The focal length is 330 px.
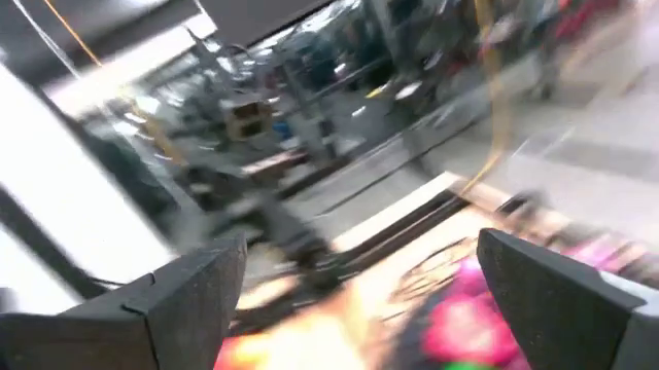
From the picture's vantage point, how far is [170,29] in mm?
3109

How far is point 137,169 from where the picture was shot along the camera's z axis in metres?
3.349

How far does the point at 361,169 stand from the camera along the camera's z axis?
3616mm

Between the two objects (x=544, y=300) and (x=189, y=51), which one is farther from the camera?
(x=189, y=51)

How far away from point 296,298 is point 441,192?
0.423m

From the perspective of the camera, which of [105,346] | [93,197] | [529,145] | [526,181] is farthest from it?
[93,197]

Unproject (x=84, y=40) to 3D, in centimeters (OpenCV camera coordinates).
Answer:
(-225.9, -129.9, 296.8)

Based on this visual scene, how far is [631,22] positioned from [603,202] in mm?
3197

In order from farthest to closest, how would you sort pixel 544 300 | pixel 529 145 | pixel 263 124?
pixel 529 145, pixel 263 124, pixel 544 300

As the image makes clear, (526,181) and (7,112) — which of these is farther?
(7,112)

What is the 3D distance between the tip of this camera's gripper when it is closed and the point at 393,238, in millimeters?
653

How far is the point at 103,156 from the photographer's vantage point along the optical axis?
324.3 centimetres

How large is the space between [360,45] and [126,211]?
295.3 centimetres

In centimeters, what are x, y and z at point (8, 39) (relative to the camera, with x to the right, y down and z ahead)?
(-278.1, -123.4, 281.9)

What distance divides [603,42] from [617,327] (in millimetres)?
4811

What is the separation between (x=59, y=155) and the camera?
9.327 feet

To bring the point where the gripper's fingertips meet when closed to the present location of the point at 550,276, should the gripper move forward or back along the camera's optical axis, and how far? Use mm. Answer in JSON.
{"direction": "back", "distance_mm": 34}

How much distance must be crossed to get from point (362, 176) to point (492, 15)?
177.0 cm

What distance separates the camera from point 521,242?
3.63 inches

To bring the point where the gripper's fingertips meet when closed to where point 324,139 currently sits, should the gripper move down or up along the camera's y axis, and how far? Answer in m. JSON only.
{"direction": "up", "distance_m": 0.078}

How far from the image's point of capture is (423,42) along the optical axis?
217.2 cm

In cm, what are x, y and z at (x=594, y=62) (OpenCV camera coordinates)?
(259.8, -123.5, 332.2)

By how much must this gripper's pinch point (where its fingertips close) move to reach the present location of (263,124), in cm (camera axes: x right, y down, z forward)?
(-10.7, -9.8, 33.4)

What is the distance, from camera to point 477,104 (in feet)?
11.719

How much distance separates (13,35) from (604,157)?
4.608 meters

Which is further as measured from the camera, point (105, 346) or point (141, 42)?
point (141, 42)

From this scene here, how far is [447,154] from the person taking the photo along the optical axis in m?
3.047
